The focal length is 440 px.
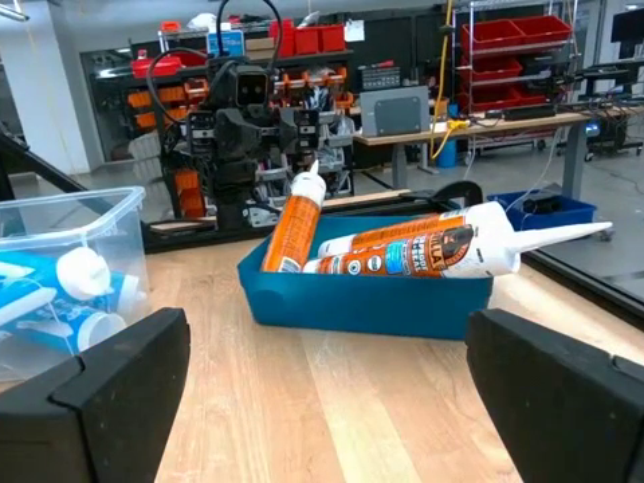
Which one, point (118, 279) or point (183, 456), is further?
point (118, 279)

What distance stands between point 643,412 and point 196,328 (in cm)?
45.3

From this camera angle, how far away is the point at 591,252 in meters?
2.535

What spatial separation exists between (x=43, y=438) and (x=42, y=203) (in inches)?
21.37

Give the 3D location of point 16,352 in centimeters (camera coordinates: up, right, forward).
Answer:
(-10.9, -30.0, 39.6)

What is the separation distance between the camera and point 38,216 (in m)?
0.495

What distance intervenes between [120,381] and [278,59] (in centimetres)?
228.3

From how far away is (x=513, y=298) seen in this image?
0.474m

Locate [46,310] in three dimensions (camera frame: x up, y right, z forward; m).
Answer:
(-0.064, -0.257, 0.378)

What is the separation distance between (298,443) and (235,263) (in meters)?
0.364

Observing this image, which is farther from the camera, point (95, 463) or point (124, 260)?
point (124, 260)

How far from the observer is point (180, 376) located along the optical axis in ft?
0.303

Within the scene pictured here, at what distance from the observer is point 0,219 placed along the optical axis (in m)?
0.493

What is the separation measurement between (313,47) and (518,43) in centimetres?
247.8

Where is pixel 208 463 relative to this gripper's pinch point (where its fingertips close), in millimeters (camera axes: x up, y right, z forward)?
(-136, -81, 185)

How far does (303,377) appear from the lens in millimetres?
377

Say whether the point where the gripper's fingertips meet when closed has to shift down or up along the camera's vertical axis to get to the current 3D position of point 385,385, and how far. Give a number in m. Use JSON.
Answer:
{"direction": "down", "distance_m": 0.099}

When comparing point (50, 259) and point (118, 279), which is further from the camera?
point (118, 279)

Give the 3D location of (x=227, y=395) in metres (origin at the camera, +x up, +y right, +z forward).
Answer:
(-0.131, -0.081, 0.361)

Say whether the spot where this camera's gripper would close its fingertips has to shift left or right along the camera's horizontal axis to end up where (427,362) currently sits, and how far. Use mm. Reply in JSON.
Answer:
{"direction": "right", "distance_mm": 90}

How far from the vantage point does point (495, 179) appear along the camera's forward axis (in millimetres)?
3726

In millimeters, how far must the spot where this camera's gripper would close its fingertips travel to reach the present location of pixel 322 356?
308

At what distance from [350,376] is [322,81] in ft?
6.584

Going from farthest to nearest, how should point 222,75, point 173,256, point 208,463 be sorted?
1. point 173,256
2. point 222,75
3. point 208,463

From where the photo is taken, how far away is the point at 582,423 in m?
0.071

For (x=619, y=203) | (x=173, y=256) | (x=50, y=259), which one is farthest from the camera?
(x=619, y=203)

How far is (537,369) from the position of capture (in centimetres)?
8.1
